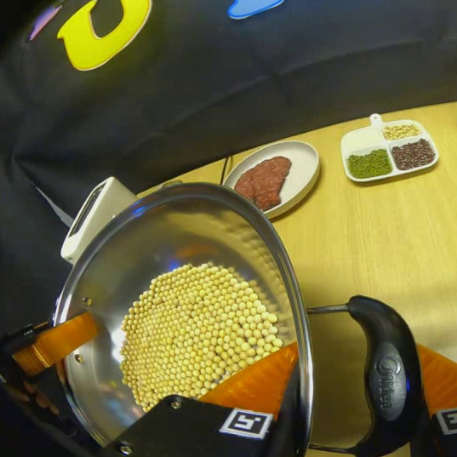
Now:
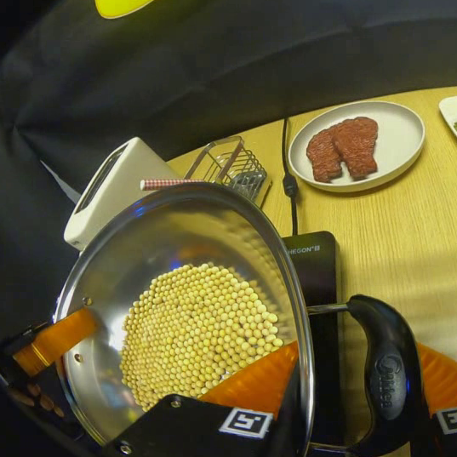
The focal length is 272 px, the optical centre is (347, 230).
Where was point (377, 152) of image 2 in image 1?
[284, 187]
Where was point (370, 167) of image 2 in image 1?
[274, 201]
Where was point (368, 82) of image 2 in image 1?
[290, 122]
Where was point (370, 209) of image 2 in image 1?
hidden
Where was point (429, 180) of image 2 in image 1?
[316, 211]
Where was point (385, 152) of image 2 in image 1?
[291, 187]
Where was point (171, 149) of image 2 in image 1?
[140, 185]
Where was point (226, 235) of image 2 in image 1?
moved
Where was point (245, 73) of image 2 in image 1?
[191, 121]
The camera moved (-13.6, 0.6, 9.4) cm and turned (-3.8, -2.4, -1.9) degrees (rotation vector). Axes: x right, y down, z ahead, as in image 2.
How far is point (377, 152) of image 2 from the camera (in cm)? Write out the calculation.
Same point in image 1: (284, 187)
Lens distortion: too large to triangulate
Depth ≈ 38.3 cm
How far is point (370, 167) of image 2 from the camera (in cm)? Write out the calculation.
Same point in image 1: (274, 201)
Lens distortion: too large to triangulate
Depth ≈ 35.3 cm
